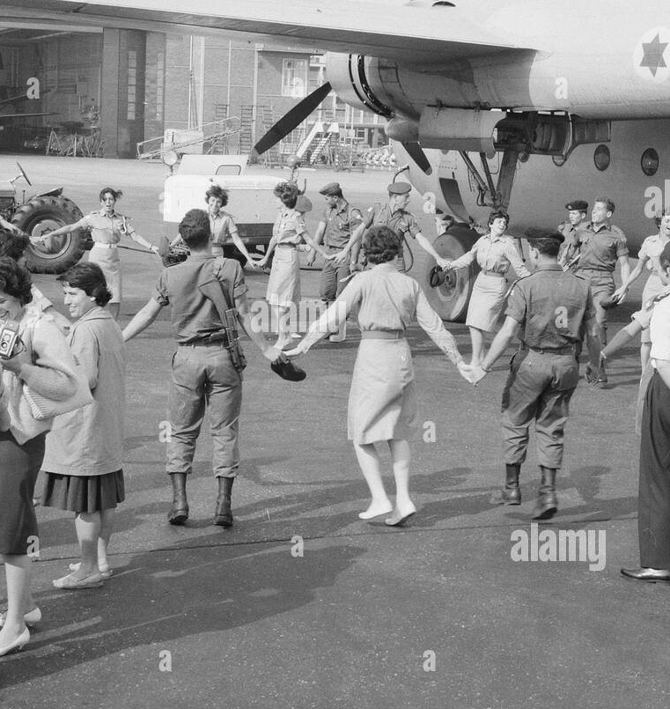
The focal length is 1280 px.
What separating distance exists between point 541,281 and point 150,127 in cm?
6441

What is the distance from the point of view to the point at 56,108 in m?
73.9

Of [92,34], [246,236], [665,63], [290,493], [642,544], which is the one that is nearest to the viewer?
[642,544]

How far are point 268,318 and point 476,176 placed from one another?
4.37 metres

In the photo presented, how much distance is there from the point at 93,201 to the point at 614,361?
2541cm

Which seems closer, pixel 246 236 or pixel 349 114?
pixel 246 236

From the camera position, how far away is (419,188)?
21.0 meters

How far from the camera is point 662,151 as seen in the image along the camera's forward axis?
674 inches

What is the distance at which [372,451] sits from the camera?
8978 millimetres

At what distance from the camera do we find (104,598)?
7.39 meters

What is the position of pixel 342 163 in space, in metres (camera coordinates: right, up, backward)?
(0.34, 9.47, -63.54)

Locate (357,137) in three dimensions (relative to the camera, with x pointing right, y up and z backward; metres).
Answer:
(1.27, 12.06, -71.42)

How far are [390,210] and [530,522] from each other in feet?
23.7

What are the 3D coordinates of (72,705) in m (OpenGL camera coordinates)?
(-1.23, -1.65, -5.97)

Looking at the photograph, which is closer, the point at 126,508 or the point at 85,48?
the point at 126,508

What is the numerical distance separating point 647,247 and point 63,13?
8477 mm

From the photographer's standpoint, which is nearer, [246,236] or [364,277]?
[364,277]

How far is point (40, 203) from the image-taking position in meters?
21.6

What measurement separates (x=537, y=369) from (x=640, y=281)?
49.0ft

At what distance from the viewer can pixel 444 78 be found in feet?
59.1

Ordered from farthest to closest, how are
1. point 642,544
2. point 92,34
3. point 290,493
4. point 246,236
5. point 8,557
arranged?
1. point 92,34
2. point 246,236
3. point 290,493
4. point 642,544
5. point 8,557

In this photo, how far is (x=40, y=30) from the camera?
7093 centimetres

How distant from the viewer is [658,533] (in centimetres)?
785
